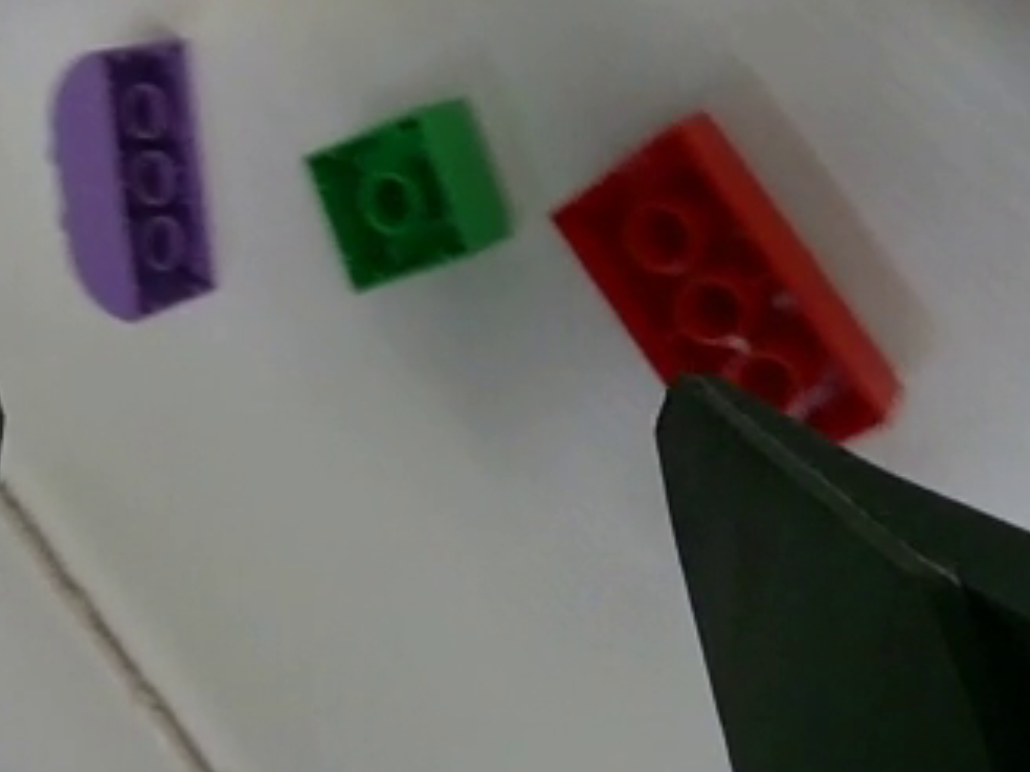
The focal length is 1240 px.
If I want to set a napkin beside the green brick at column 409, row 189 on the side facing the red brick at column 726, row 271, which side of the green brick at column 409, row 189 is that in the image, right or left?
Right.
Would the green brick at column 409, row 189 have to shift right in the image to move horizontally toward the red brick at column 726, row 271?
Yes.
